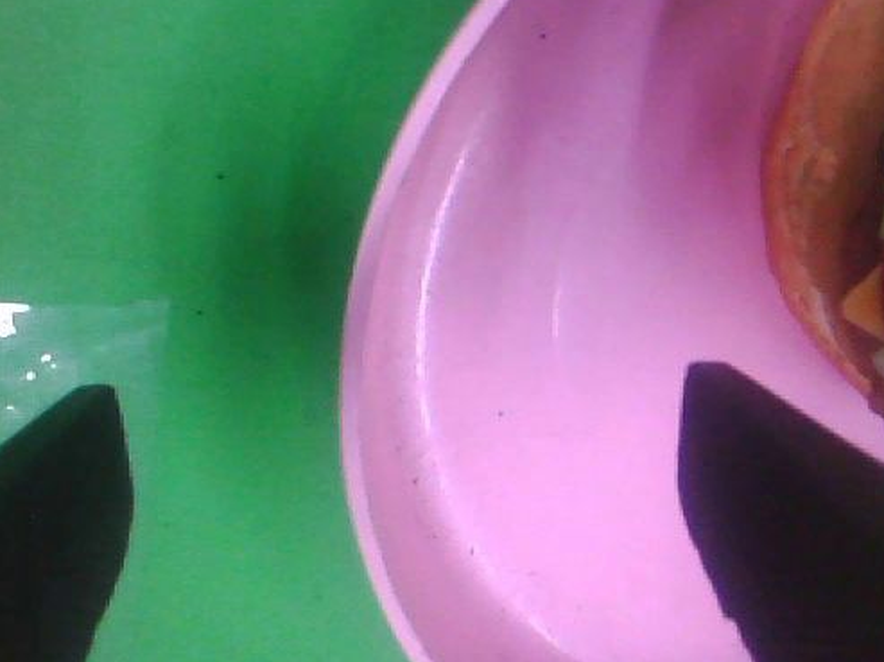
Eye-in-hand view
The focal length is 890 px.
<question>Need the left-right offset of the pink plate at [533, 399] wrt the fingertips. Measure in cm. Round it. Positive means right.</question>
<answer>3</answer>
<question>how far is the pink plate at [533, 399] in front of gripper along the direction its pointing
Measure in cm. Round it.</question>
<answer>5</answer>
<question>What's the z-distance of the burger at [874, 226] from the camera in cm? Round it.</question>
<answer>14</answer>
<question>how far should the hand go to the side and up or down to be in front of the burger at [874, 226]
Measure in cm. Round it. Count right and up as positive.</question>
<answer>7, 2</answer>
